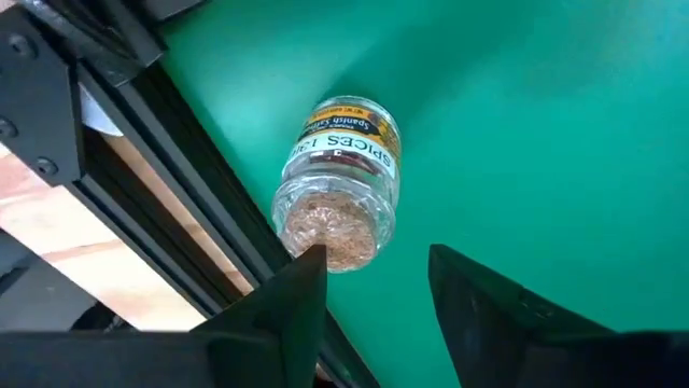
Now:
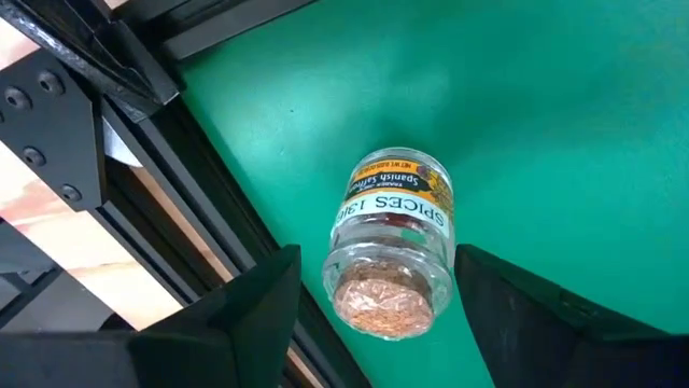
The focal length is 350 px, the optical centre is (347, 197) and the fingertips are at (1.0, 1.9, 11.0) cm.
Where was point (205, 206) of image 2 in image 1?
[188, 173]
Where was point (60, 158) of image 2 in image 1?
[34, 129]
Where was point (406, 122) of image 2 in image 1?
[364, 75]
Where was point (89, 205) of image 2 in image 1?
[66, 179]
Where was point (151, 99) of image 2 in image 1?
[132, 61]
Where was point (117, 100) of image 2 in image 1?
[96, 63]
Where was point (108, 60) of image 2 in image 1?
[87, 18]
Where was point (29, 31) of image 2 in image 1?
out of view
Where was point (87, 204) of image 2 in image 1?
[64, 178]
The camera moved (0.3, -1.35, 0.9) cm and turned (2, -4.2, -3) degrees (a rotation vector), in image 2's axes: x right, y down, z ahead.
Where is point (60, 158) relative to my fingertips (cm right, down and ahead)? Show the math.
Same point in image 1: (34, 129)
Lens distortion: small
Without the rotation = (34, 129) rotated by (-2, 4.2, 3) degrees = (83, 131)
Shift in y = 131 - 158 = -27 px
Pixels from centre = 131 - 197 = -66 px
Depth = (focal length * move down - pixels from centre * move ahead) / shift = (350 * (-1.35) - (-66) * 0.9) / (-27) = (-472.5 - (-59.4)) / (-27) = -413.1 / (-27) = 15.3 cm
Right of the camera ~ -12.7 cm
Down from the camera ~ -1.7 cm
From the fingertips = (right, down, depth) - fingertips = (-12.7, -1.7, 15.3) - (1.0, 1.9, 11.0) = (-13.7, -3.6, 4.3) cm
Between the fingers? no
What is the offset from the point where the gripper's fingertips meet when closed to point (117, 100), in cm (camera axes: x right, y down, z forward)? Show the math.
Same point in image 1: (96, 63)
Lens distortion: small
Without the rotation = (96, 63) rotated by (-2, 4.2, 3) degrees = (142, 71)
Shift in y = 71 - 100 = -29 px
Pixels from centre = 71 - 197 = -126 px
Depth = (focal length * move down - pixels from centre * move ahead) / shift = (350 * (-1.35) - (-126) * 0.9) / (-29) = (-472.5 - (-113.4)) / (-29) = -359.1 / (-29) = 12.4 cm
Right of the camera = (x - centre x) * depth / focal length = (117 - 347) * 12.4 / 350 = -8.1 cm
Down from the camera = (y - centre y) * depth / focal length = (100 - 197) * 12.4 / 350 = -3.4 cm
From the fingertips = (right, down, depth) - fingertips = (-8.1, -3.4, 12.4) - (1.0, 1.9, 11.0) = (-9.1, -5.3, 1.4) cm
Between the fingers? no
